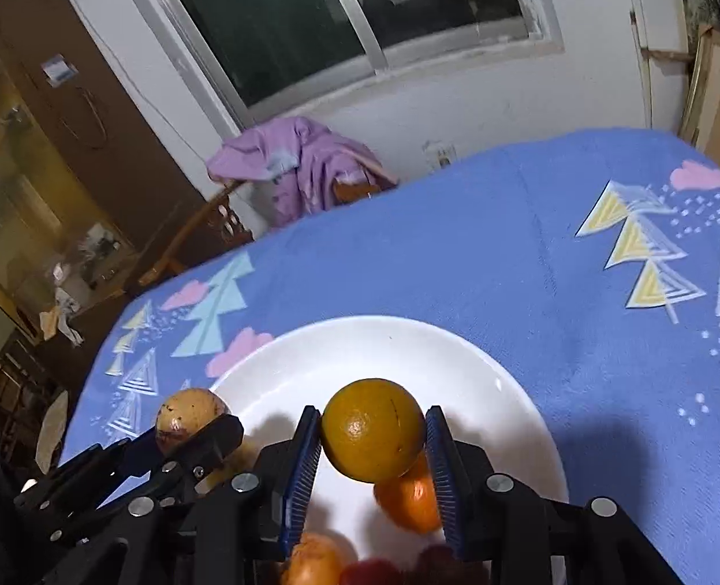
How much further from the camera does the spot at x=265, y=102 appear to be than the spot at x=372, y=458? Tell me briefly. Something like 42.0 inches.
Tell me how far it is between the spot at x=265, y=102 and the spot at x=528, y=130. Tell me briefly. Approximately 36.9 inches.
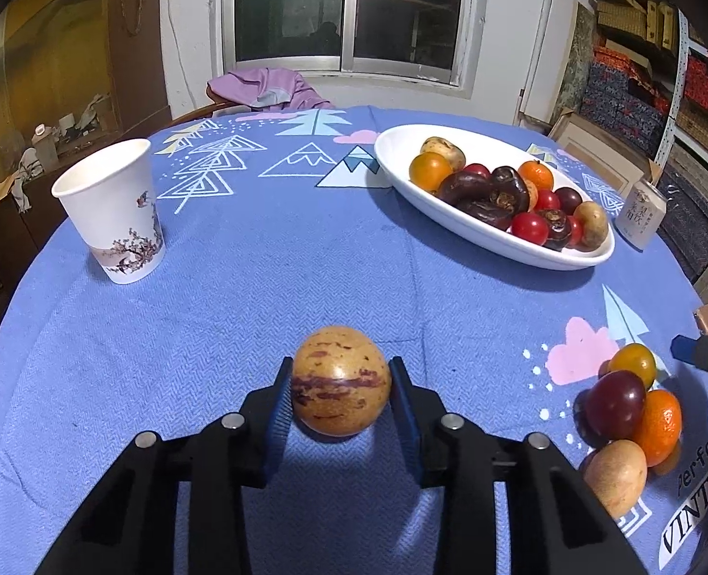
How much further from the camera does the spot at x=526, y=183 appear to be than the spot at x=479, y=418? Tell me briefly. Something like 3.9 inches.
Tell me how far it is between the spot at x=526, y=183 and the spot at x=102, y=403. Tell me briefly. Approximately 13.8 inches.
